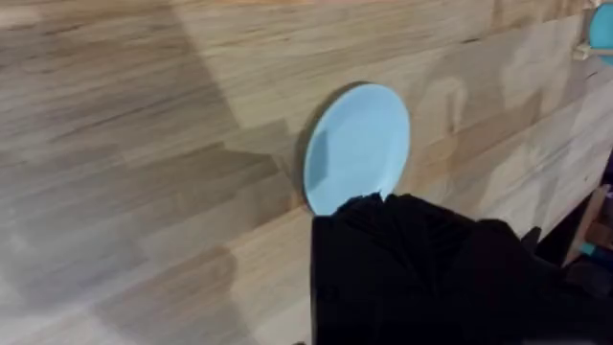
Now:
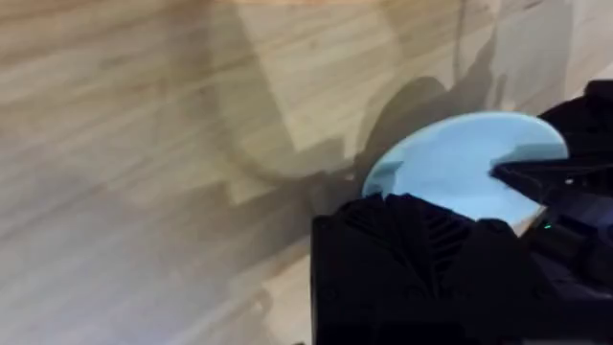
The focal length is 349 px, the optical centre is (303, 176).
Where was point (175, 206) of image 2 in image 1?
[183, 137]
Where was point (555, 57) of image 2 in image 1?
[500, 87]
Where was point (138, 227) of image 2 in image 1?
[157, 147]
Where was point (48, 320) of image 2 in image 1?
[88, 202]
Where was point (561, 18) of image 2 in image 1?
[500, 56]
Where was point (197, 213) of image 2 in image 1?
[198, 147]
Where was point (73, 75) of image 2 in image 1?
[133, 31]
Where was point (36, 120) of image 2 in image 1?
[109, 55]
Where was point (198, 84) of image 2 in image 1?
[207, 52]
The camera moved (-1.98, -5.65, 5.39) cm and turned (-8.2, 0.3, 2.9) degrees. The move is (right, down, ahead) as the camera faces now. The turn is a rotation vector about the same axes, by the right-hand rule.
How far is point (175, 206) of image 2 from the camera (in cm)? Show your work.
Match in image 1: (183, 137)
Lens distortion: small
Corrected for the turn = (183, 137) rotated by (8.2, -0.3, -2.9) degrees = (175, 92)
Shift in y = 92 - 206 = -114 px
Pixels from centre = 92 - 176 = -84 px
Depth = (focal length · move down - pixels from centre · move ahead) / shift = (349 · (-5.65) - (-84) · 5.39) / (-114) = (-1971.85 - (-452.76)) / (-114) = -1519.09 / (-114) = 13.3 cm
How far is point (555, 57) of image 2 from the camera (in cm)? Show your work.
Match in image 1: (500, 87)
Lens distortion: small
Corrected for the turn = (500, 87) rotated by (8.2, -0.3, -2.9) degrees = (501, 21)
Shift in x = 501 - 555 = -54 px
Pixels from centre = 501 - 303 = 198 px
Depth = (focal length · move right - pixels from centre · move ahead) / shift = (349 · (-1.98) - 198 · 5.39) / (-54) = (-691.02 - 1067.22) / (-54) = -1758.24 / (-54) = 32.6 cm
